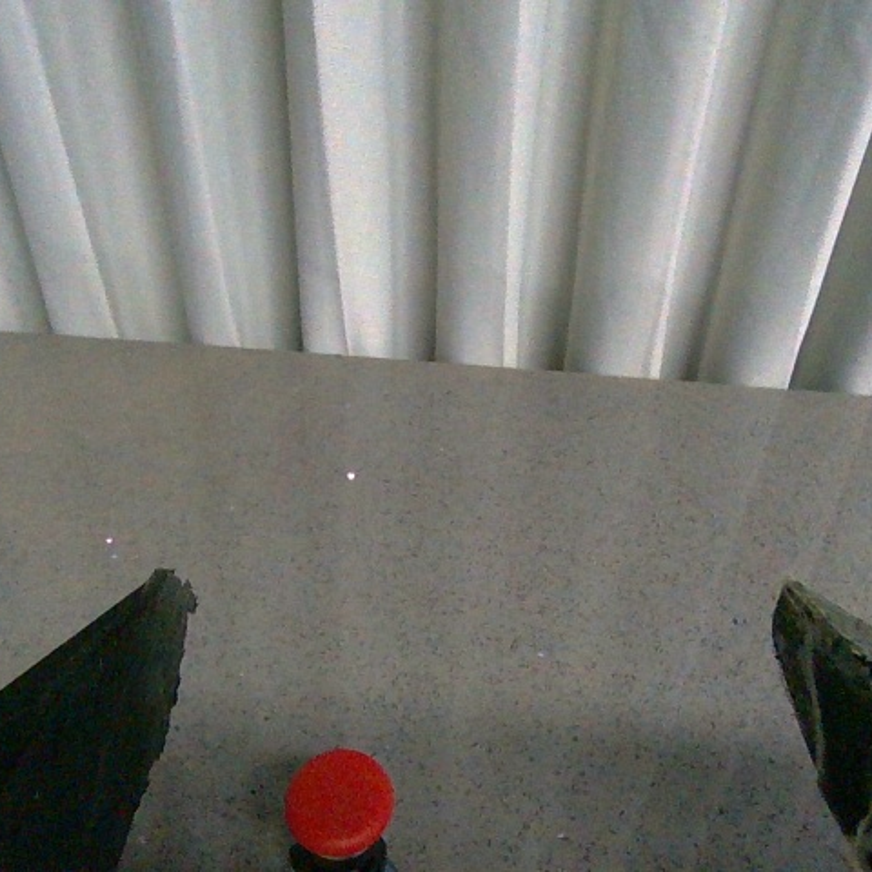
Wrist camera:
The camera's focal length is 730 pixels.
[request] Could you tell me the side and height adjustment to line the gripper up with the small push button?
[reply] 3.3 centimetres to the left / 16.0 centimetres down
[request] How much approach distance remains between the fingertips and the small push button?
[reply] 7.6 centimetres
